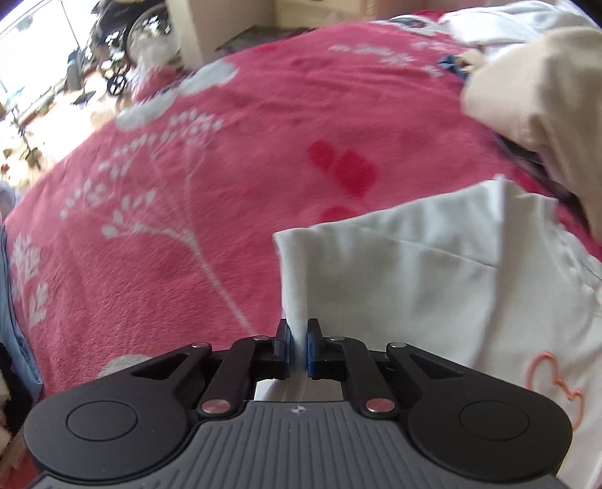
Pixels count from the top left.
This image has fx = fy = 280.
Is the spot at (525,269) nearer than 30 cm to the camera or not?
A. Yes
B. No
A
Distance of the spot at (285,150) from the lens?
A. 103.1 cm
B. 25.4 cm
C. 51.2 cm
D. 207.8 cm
B
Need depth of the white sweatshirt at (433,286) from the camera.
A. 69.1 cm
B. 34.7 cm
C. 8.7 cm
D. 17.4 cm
D
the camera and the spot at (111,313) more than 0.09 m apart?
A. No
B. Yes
B
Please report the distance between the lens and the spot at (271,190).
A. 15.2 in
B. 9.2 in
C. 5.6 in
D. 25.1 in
B
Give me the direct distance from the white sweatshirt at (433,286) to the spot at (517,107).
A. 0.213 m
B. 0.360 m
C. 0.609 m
A
